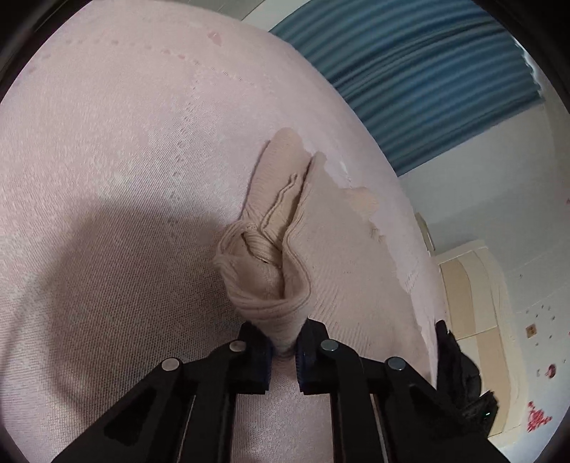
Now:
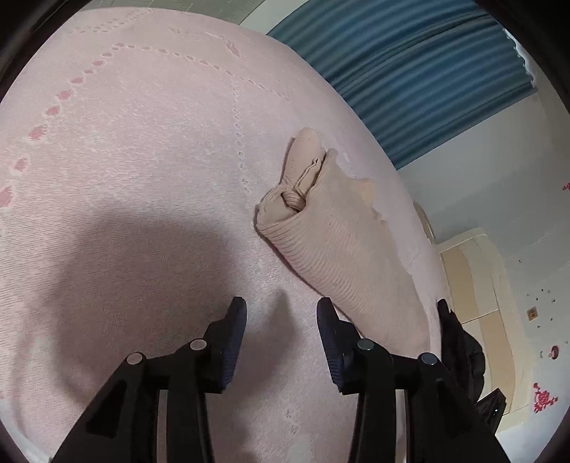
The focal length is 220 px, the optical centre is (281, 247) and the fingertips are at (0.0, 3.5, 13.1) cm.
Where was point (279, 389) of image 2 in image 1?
out of view
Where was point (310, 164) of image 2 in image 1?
[286, 184]
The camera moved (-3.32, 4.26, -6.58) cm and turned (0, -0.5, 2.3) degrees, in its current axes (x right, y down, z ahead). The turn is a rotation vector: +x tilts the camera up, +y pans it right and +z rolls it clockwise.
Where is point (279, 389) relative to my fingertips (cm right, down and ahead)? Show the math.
Match in image 1: out of view, so can't triangulate
Depth ≈ 11.5 cm
Right of the camera ≈ -0.1 cm
Down from the camera ≈ 8.8 cm
Offset = (right, down, depth) - fingertips = (-0.1, 8.8, 11.5) - (0.0, 3.5, 13.1) = (-0.1, 5.3, -1.6) cm
Would closing now pinch that exact spot? no
